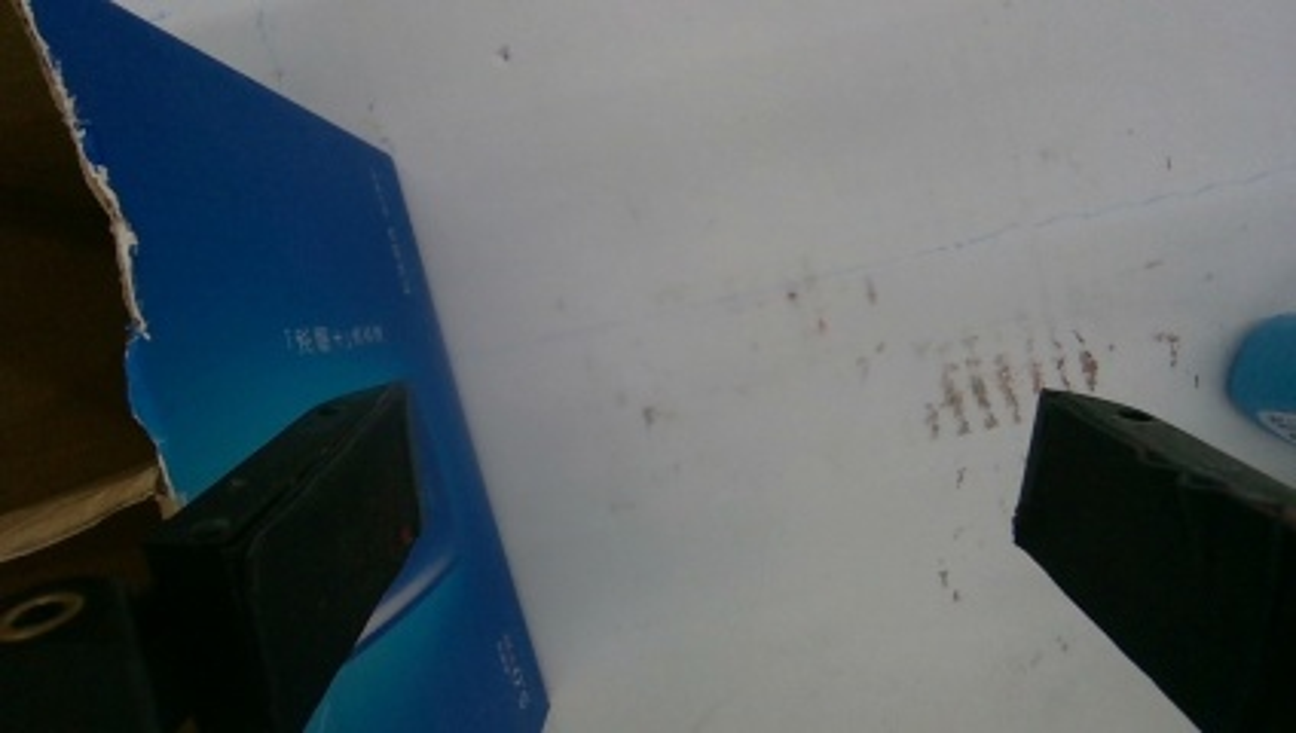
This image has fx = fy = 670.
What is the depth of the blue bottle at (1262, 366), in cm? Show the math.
Real span ≈ 3.8 cm
Edges: (1262, 325), (1262, 423)
Span in the image = 423 − 325 = 98 px
Distance from the camera = focal length × real span / span in the image = 670 × 3.8 / 98 = 26.0 cm
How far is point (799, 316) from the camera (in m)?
0.27
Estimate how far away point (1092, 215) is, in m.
0.26
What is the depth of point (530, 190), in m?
0.27
